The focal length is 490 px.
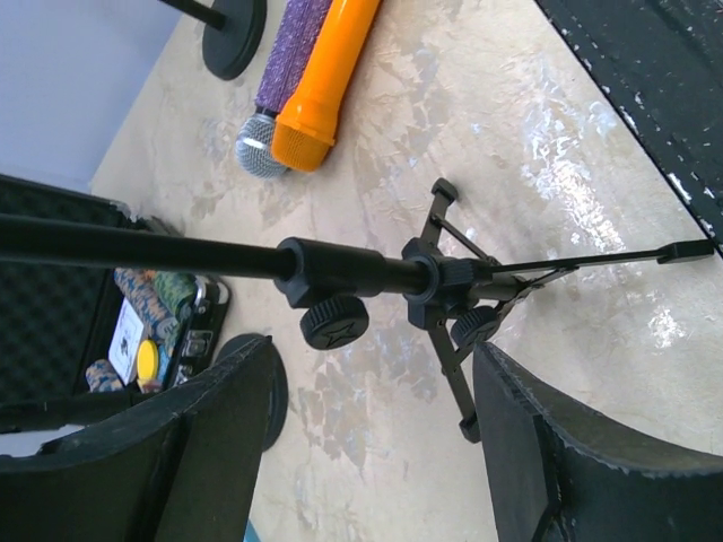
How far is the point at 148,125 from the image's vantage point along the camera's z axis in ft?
2.34

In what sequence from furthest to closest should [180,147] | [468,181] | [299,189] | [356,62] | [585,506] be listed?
[180,147] → [299,189] → [356,62] → [468,181] → [585,506]

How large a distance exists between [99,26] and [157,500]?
77.7 cm

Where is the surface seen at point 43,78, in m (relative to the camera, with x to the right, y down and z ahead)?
(-0.451, -0.274, 0.724)

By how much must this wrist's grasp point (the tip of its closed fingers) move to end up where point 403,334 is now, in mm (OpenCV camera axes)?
(26, 19, 192)

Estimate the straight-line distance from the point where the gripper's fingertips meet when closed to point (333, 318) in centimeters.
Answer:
1.7

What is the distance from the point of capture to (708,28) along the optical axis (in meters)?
0.22

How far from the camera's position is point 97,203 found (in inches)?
23.77

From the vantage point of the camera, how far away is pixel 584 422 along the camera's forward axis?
8.4 centimetres

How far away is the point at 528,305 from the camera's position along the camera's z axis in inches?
10.83

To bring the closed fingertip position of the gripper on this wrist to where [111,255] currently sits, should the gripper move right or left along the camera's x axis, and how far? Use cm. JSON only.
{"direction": "left", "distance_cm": 6.6}

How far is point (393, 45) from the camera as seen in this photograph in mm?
376

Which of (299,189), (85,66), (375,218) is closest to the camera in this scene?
(375,218)

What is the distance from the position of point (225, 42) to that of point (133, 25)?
0.24 metres

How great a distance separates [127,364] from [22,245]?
0.56 m

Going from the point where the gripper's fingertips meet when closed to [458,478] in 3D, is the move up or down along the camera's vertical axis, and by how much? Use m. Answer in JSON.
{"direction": "down", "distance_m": 0.104}

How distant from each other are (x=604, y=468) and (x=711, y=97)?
0.23 m

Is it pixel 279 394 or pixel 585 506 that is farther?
pixel 279 394

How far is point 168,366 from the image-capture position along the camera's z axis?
19.73 inches

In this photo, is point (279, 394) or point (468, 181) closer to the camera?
point (468, 181)

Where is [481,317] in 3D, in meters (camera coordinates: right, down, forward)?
(0.052, 0.020, 0.204)

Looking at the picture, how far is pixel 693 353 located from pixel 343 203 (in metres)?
0.27

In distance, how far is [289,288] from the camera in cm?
15.9

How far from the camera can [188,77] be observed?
635mm

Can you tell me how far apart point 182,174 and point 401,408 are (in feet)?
1.42

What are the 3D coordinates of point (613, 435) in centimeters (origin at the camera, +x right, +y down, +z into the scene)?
(4.2, 2.8, 7.8)

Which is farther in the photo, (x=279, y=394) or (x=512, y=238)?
(x=279, y=394)
